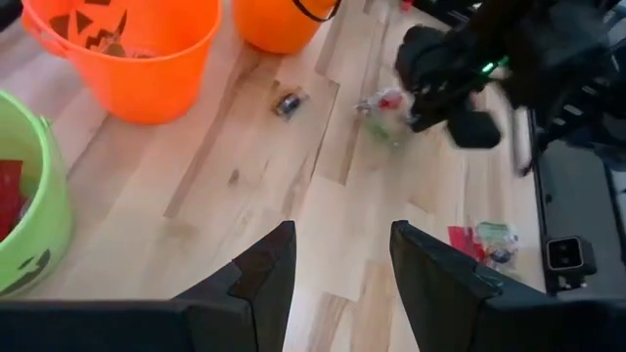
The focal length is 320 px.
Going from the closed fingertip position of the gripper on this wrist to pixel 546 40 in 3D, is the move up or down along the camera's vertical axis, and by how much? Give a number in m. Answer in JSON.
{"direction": "up", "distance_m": 0.132}

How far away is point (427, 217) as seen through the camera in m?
0.420

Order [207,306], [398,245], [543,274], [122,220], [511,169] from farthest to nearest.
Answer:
1. [511,169]
2. [543,274]
3. [122,220]
4. [398,245]
5. [207,306]

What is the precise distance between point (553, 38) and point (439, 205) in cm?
23.7

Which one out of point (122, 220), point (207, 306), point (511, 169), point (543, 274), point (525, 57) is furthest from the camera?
point (511, 169)

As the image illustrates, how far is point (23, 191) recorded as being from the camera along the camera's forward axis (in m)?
0.260

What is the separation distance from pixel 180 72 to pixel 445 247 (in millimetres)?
271

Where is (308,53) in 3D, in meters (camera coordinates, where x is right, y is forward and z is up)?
(-0.011, 0.467, 0.186)

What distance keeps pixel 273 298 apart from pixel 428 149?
444 millimetres

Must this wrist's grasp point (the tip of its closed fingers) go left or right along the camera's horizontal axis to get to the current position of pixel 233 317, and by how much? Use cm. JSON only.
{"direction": "left", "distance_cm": 2.3}

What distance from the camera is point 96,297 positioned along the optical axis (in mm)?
268

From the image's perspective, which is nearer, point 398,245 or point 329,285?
point 398,245

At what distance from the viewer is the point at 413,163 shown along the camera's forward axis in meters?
0.449

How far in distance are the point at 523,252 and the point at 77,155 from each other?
566 mm

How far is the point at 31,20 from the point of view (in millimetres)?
227

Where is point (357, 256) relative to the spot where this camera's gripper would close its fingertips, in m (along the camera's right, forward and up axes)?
(0.038, 0.255, -0.070)

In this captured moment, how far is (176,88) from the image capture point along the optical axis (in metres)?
0.297

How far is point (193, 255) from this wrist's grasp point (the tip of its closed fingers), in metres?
0.242

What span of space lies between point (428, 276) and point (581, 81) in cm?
29.4

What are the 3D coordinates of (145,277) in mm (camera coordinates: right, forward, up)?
(-155, 286, -89)

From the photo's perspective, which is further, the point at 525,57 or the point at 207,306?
the point at 525,57

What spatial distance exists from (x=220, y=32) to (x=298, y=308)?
0.363m

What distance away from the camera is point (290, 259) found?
0.294 ft

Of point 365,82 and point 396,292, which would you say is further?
point 365,82

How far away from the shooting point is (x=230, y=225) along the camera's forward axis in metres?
0.330

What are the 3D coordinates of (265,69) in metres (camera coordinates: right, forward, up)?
(-0.068, 0.426, 0.148)

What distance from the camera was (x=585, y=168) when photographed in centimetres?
212.7
